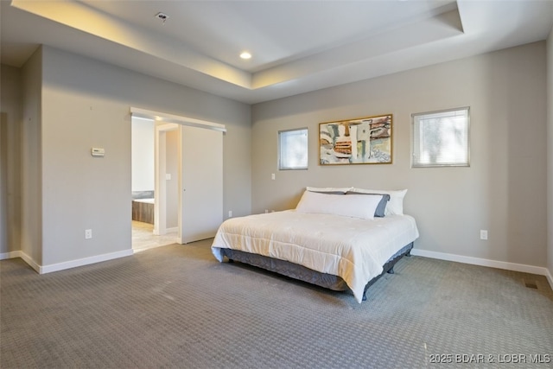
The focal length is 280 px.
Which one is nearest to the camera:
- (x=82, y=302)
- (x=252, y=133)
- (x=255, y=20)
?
(x=82, y=302)

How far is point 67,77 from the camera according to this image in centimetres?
339

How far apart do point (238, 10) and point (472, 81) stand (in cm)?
297

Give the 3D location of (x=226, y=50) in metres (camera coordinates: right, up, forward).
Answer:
(-0.69, 1.87, 3.94)

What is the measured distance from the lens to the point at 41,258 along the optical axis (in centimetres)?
324

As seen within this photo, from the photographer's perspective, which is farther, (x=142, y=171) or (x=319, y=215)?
(x=142, y=171)

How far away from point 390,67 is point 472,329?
3.25 m

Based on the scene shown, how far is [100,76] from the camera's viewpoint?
3.67m

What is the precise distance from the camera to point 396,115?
4117 mm

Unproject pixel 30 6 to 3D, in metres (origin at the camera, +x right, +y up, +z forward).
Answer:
(-2.24, 1.62, 2.57)

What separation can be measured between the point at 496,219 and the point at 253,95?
4.13m

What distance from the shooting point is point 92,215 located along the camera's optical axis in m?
3.61

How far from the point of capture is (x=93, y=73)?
11.8 feet

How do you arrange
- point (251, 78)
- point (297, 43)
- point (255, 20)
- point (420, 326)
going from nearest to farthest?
1. point (420, 326)
2. point (255, 20)
3. point (297, 43)
4. point (251, 78)

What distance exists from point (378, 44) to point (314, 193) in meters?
2.19

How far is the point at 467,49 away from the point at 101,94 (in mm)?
4597

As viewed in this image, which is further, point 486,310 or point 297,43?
point 297,43

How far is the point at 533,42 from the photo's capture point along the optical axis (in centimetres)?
318

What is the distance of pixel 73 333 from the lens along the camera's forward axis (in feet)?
6.61

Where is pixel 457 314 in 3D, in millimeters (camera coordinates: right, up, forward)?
(1446, -1042, 2254)

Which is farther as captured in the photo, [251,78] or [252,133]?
[252,133]

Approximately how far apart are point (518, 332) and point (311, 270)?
1.58 m

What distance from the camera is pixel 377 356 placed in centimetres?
176
